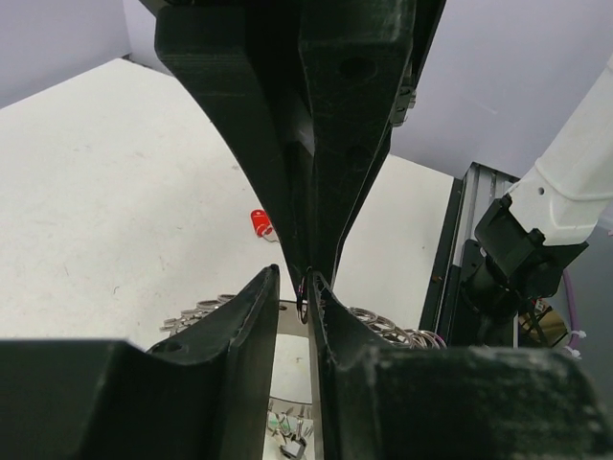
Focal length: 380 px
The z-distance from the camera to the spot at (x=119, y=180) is 52.1 cm.
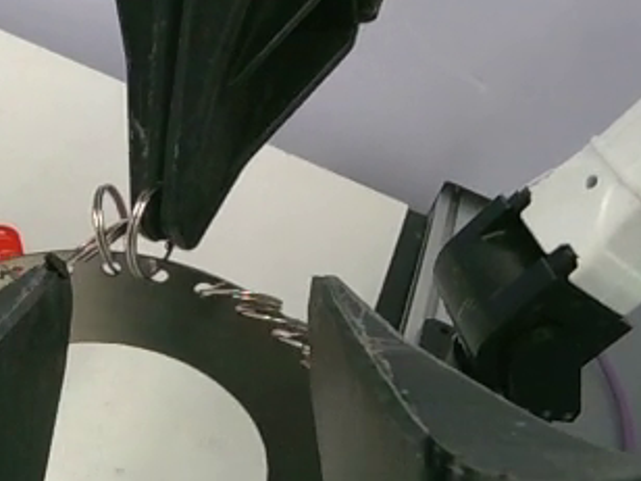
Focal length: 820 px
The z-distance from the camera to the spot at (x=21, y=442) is 11.8 cm.
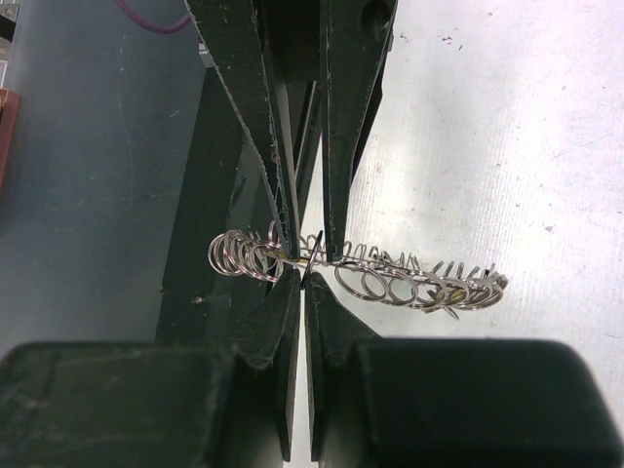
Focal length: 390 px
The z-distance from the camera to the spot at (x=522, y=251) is 32.8 cm.
